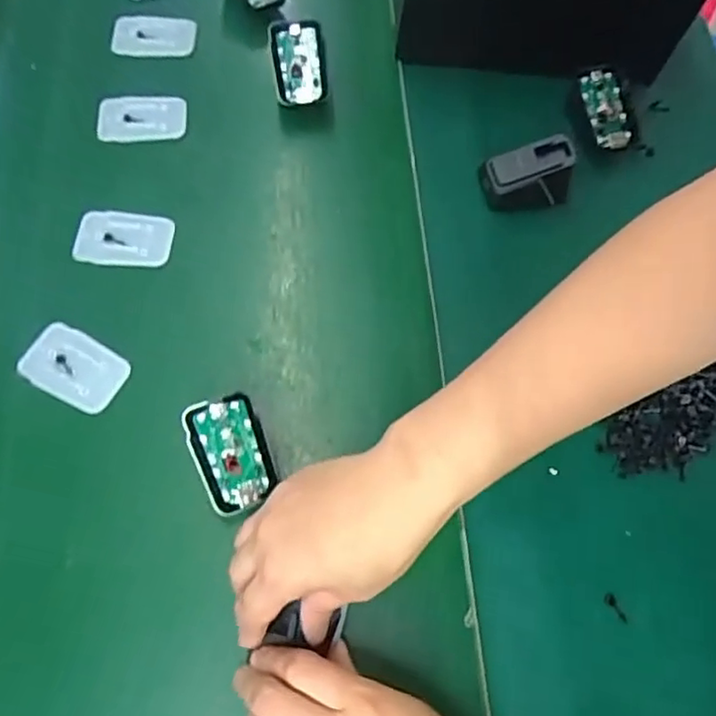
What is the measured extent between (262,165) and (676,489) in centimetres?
48.8

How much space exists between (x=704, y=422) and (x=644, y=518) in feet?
0.26

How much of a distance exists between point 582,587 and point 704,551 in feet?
0.29

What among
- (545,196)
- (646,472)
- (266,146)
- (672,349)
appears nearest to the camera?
(672,349)

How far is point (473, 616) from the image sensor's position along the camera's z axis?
377mm

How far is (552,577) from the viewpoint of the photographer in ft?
1.27

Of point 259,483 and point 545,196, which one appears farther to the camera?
point 545,196

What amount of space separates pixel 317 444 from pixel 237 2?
15.71 inches

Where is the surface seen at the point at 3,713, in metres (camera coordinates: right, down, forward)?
(-0.236, 0.237, 0.420)

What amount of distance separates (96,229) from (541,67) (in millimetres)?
392

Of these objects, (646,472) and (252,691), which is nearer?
(252,691)

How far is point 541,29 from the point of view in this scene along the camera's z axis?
505 mm

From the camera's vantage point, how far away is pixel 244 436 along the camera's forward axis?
0.39 m

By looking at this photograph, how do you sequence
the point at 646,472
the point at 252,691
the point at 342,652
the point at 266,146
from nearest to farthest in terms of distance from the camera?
the point at 252,691 → the point at 342,652 → the point at 646,472 → the point at 266,146

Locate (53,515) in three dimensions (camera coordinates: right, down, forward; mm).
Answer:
(-296, 153, 612)

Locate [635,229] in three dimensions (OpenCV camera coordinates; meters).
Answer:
(0.128, -0.059, 0.291)

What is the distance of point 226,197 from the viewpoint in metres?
0.68

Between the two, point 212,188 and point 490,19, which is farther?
point 212,188

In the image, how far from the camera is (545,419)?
27.9 cm

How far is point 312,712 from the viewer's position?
29.8 cm

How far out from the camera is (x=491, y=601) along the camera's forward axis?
37.8 cm

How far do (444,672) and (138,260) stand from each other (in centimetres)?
34.4

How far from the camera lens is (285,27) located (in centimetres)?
50.6
